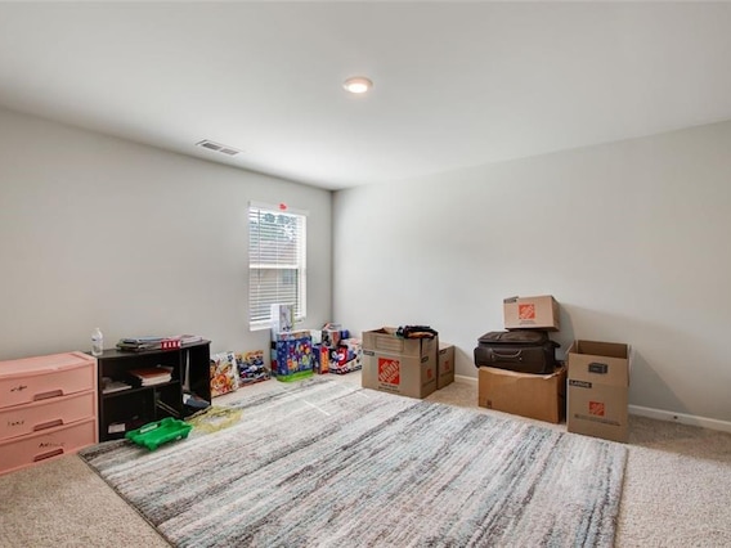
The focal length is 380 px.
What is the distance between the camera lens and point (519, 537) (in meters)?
1.80

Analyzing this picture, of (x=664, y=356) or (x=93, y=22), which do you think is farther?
(x=664, y=356)

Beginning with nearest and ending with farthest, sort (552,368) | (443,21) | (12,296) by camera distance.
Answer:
(443,21) < (12,296) < (552,368)

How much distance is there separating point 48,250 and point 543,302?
13.6 feet

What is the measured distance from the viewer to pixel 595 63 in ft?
7.08

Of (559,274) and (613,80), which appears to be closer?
(613,80)

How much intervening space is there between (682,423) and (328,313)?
3.96 m

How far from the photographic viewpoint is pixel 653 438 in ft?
9.40

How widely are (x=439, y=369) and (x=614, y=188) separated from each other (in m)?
2.39

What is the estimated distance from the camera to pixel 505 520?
1.92 m

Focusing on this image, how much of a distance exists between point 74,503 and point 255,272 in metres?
2.77

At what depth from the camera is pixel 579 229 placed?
3596 mm

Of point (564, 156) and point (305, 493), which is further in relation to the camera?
point (564, 156)

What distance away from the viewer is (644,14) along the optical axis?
69.0 inches

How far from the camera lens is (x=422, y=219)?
15.1 feet

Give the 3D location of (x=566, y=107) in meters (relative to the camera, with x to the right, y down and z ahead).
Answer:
(1.44, -1.19, 2.73)

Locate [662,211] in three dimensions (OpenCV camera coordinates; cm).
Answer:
(249, -52, 321)

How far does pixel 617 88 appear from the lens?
245cm

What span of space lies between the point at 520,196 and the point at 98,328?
4071 millimetres

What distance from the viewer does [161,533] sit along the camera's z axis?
182 cm

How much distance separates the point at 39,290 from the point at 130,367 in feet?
2.96

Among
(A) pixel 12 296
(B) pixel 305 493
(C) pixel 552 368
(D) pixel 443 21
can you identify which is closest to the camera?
(D) pixel 443 21

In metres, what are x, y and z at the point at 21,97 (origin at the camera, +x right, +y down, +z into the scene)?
(-2.31, -1.19, 2.57)
